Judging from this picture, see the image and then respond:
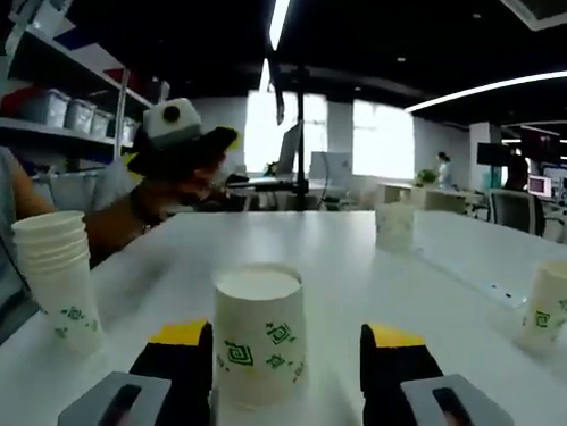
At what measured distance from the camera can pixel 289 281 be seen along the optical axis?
127 millimetres

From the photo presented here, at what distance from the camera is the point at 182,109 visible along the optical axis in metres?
0.278

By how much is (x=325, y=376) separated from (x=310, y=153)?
4.772 metres

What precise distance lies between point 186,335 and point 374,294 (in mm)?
244

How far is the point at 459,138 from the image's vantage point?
16.421 ft

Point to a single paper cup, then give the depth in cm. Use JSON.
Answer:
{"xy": [260, 335], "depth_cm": 10.7}

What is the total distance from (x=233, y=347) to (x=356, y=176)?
516.1 centimetres

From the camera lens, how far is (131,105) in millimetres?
2213

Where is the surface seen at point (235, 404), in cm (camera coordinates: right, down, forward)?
(-3.1, 12.5, 11.8)

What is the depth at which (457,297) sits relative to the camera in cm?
23.7

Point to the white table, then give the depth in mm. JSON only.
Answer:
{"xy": [407, 293], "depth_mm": 265}

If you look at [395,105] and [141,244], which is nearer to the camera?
[141,244]

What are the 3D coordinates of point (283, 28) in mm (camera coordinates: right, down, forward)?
(6, -2118, 2177)

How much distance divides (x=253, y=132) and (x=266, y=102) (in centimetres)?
69.4

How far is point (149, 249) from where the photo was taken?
421mm

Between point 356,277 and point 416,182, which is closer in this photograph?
point 356,277

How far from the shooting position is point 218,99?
4548 millimetres

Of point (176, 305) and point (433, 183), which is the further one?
point (433, 183)

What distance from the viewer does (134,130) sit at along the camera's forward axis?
7.186 feet
